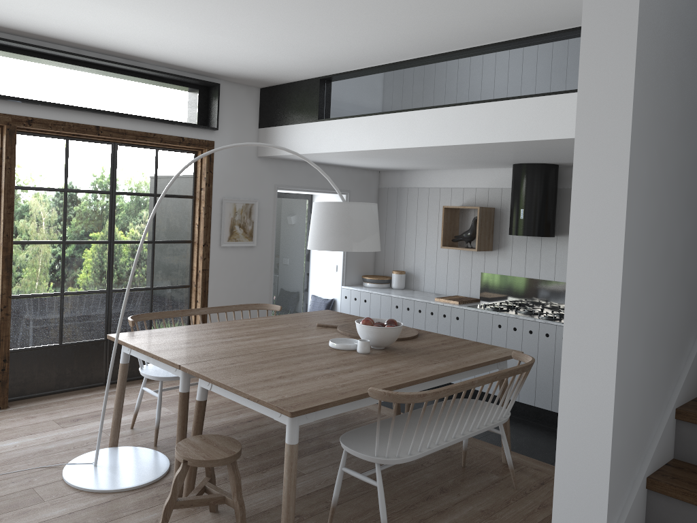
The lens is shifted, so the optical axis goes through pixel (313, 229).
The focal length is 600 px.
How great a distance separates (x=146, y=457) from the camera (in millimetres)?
3822

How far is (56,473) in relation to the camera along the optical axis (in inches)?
141

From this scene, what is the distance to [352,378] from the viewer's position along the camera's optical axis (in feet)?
10.4

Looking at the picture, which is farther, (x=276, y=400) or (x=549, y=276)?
(x=549, y=276)

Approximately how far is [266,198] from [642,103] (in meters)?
4.60

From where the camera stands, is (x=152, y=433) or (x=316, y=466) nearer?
(x=316, y=466)

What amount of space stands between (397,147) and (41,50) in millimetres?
2881

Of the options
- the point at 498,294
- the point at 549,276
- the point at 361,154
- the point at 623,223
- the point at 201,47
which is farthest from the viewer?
the point at 498,294

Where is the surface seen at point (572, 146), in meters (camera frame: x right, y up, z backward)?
(1.81, 0.58, -4.21)

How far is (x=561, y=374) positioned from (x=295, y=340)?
2243 millimetres

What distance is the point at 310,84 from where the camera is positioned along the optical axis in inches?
219

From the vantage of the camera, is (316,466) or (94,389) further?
(94,389)

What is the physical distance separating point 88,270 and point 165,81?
1840 mm

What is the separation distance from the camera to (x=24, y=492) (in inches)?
131

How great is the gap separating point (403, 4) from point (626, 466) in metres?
2.63

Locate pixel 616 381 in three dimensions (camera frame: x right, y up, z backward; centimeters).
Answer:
(96, -48, -190)

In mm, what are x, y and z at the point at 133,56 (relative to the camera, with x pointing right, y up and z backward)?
(-1512, 1443, -5016)

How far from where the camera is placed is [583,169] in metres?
1.97

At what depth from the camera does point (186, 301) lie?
19.2 ft

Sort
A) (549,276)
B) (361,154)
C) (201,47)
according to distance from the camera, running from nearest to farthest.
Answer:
(201,47)
(361,154)
(549,276)

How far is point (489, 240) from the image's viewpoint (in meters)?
6.24

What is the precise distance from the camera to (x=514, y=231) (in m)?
5.67

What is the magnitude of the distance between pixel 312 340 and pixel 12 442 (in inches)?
82.4
